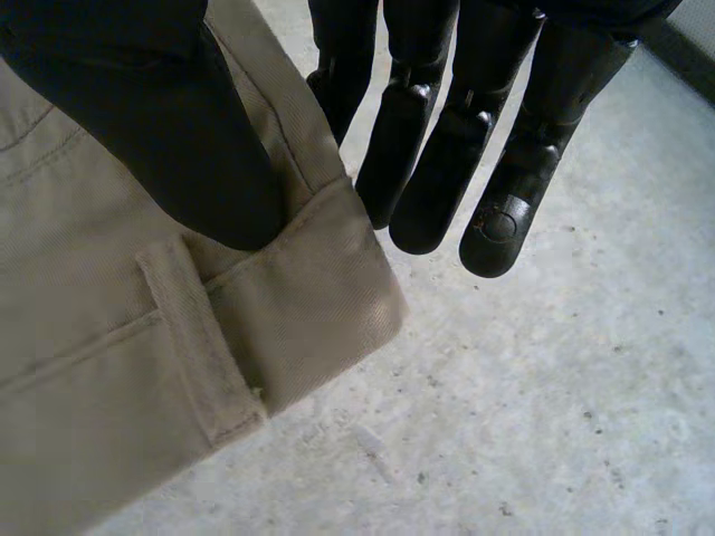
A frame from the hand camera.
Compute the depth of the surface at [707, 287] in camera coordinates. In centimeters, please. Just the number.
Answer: 78.3
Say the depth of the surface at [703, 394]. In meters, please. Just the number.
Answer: 0.669
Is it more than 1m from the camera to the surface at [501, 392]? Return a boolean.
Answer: False
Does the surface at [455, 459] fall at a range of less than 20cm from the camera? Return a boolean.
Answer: False
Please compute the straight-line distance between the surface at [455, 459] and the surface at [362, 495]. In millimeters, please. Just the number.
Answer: 122
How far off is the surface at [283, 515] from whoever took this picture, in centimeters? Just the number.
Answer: 44.7
